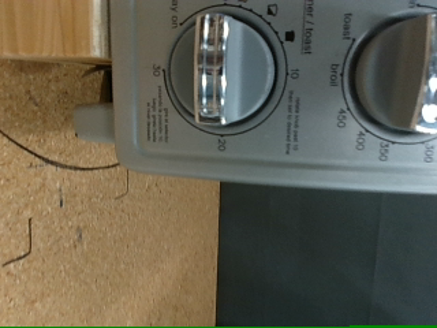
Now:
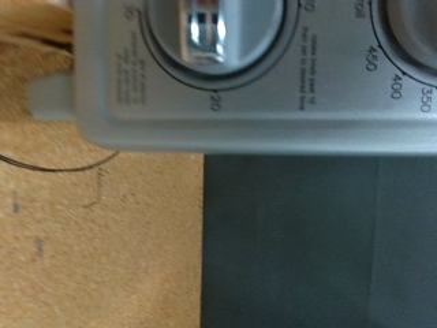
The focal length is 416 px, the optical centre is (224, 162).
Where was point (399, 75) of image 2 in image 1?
[363, 132]
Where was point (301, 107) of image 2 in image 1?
[287, 152]
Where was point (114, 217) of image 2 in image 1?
[140, 207]
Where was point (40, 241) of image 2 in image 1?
[80, 229]
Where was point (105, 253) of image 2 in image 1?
[132, 237]
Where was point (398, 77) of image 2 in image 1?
[361, 133]
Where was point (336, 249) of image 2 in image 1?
[344, 238]
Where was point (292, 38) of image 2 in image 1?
[282, 99]
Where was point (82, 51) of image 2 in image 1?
[120, 99]
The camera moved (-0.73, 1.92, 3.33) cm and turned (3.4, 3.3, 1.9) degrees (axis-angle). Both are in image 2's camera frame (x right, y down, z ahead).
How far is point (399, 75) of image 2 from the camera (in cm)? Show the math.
Match in image 1: (363, 132)
Lens distortion: small
Without the rotation = (363, 132) rotated by (-3.4, -3.3, -1.9) degrees = (336, 153)
Parallax in y = 153 - 75 = 78 px
Pixels from centre = 153 - 162 = -9 px
Depth = (focal length * move down - pixels from centre * move ahead) / parallax = (416 * 1.92 - (-9) * 3.33) / 78 = (798.72 - (-29.97)) / 78 = 828.69 / 78 = 10.6 cm
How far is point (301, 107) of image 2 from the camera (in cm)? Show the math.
Match in image 1: (287, 152)
Lens distortion: small
Without the rotation = (287, 152) rotated by (-3.4, -3.3, -1.9) degrees = (263, 175)
Parallax in y = 175 - 107 = 68 px
Pixels from centre = 175 - 162 = 13 px
Depth = (focal length * move down - pixels from centre * move ahead) / parallax = (416 * 1.92 - 13 * 3.33) / 68 = (798.72 - 43.29) / 68 = 755.43 / 68 = 11.1 cm
